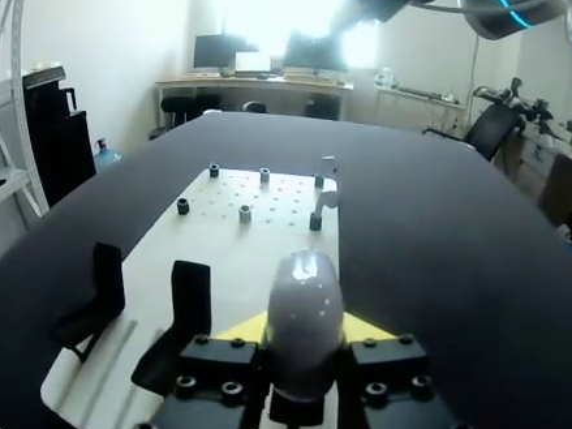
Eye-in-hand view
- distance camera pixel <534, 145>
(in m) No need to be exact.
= 1.17
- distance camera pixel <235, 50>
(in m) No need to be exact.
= 2.30
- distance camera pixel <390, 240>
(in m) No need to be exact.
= 0.23
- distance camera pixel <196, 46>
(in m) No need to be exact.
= 2.30
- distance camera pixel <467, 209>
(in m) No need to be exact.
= 0.29
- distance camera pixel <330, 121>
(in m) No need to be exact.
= 0.61
